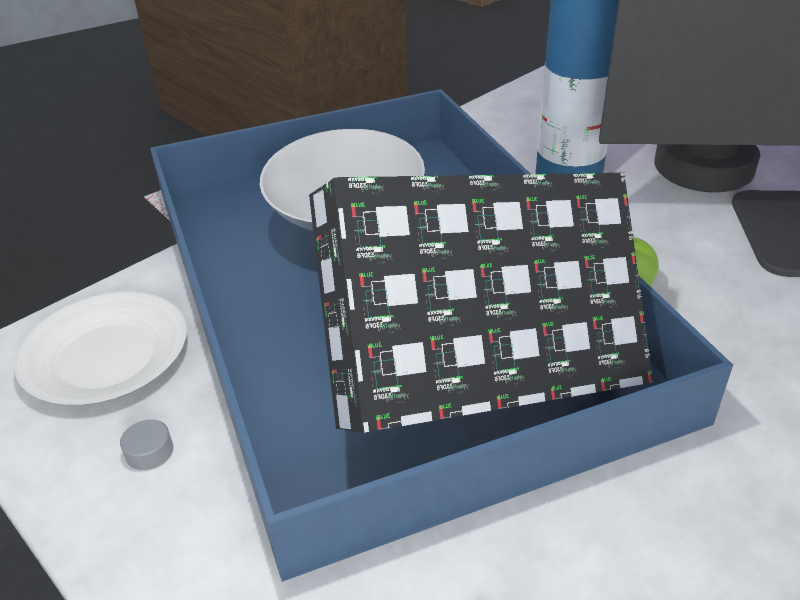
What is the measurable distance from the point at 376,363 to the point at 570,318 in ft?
0.60

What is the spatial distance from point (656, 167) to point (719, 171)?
0.09 m

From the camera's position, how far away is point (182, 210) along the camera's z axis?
3.297ft

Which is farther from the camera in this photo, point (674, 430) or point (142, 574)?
point (674, 430)

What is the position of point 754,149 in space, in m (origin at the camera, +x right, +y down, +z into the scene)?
(0.460, -0.195, 1.019)

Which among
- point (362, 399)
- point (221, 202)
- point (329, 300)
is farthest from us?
point (221, 202)

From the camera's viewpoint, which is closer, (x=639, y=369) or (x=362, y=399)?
(x=362, y=399)

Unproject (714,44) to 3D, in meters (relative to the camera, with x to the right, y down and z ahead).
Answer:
(0.317, -0.257, 0.792)

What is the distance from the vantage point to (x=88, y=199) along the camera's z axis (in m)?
2.27

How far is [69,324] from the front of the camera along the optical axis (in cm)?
82.5

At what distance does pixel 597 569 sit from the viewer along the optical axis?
59.9cm

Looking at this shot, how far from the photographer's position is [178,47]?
95.24 inches

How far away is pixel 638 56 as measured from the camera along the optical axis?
0.81m

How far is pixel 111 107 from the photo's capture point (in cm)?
274.7

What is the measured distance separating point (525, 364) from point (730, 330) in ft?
0.95

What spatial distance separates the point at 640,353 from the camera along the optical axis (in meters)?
0.69

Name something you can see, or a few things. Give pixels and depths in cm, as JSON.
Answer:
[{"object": "box", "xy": [475, 293], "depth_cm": 62.5}, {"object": "cylinder", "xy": [146, 444], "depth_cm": 68.1}]

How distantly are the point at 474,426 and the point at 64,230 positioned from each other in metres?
1.77
